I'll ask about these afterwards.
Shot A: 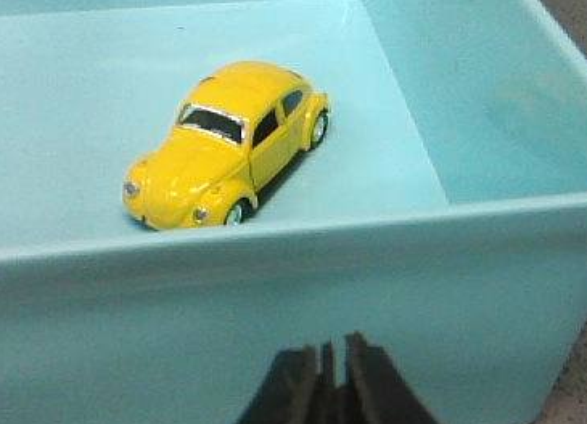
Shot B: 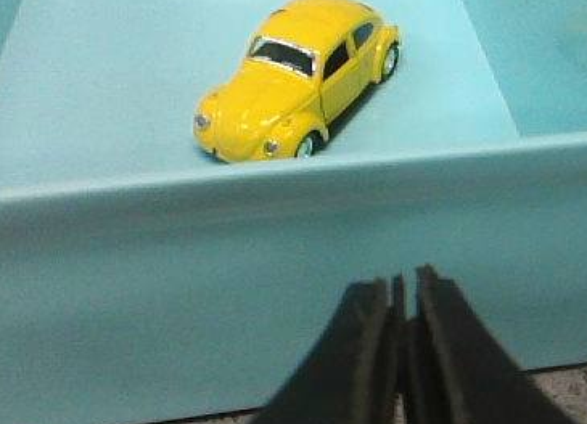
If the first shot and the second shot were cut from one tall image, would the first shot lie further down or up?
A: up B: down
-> A
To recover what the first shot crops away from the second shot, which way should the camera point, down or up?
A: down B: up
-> A
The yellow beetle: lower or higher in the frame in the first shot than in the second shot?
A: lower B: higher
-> A
